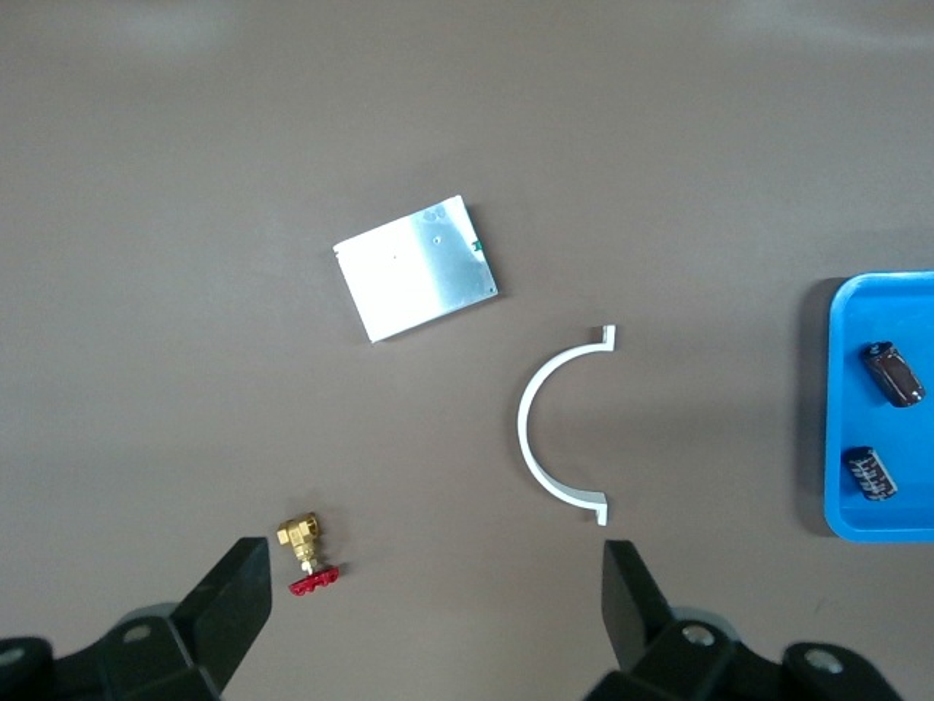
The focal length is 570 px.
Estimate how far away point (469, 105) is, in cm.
55.4
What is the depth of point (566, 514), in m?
0.59
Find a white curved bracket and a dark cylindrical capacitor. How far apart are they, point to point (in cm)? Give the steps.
White curved bracket: at (585, 500), depth ≈ 56.5 cm
Dark cylindrical capacitor: at (877, 485), depth ≈ 54.6 cm
Gap in the image plane ≈ 28.2 cm
Depth gap = 56.5 − 54.6 = 1.9 cm
Total distance = √(gap in the image plane² + depth gap²) = √(28.2² + 1.9²) = 28.3 cm
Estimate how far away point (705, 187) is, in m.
0.56
